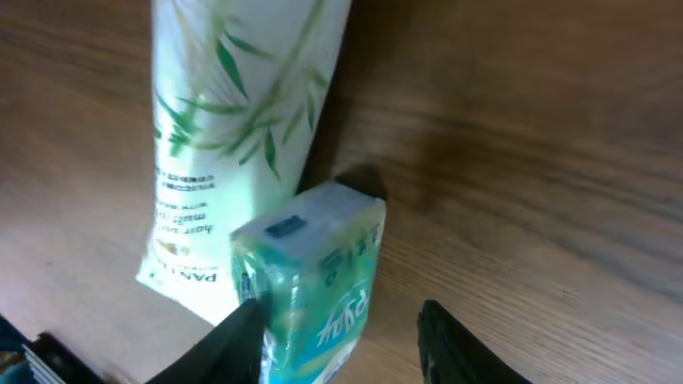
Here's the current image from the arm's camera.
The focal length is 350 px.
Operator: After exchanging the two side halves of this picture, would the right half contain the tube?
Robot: yes
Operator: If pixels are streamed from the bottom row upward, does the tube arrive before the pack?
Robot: no
